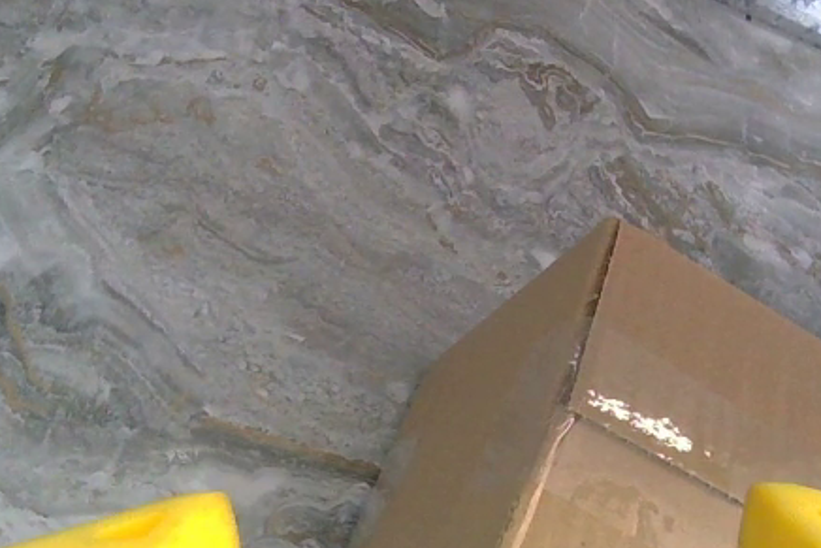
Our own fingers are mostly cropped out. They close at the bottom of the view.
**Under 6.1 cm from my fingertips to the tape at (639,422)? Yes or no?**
No.

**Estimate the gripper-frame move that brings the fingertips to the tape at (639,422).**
Right 4.0 cm, down 5.0 cm and forward 8.4 cm.

